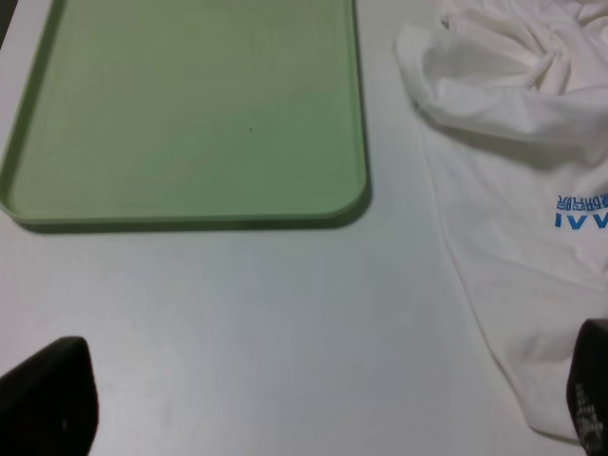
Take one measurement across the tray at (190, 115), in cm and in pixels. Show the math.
True size ≈ 26.8 cm
Edges: (15, 116), (362, 116)
Apparent size = 362 - 15 = 347 px
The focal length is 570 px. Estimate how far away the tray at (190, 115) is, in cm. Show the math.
Distance = focal length * true size / apparent size = 570 * 26.8 / 347 = 44.0 cm
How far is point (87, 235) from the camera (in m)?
0.401
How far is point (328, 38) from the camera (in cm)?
49.0
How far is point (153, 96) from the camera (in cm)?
45.8
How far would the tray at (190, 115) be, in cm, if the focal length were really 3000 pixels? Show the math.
Distance = focal length * true size / apparent size = 3000 * 26.8 / 347 = 231.7 cm
